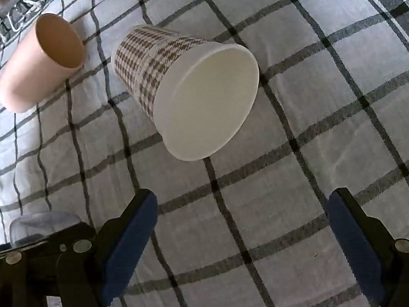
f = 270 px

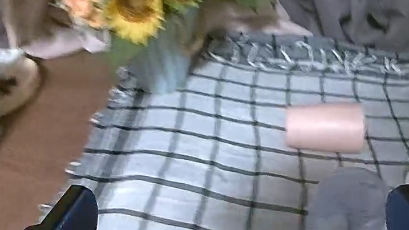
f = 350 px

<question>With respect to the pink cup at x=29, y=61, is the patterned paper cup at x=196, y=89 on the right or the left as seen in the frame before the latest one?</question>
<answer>right</answer>
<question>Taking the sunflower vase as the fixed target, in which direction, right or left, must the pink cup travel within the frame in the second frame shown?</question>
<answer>left</answer>
